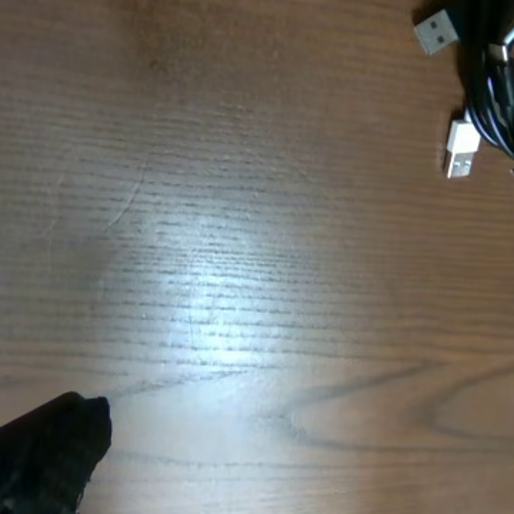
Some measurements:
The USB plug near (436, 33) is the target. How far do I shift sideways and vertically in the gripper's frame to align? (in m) 0.046 meters right and 0.072 meters up
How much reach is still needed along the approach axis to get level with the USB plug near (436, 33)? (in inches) 4.9 inches
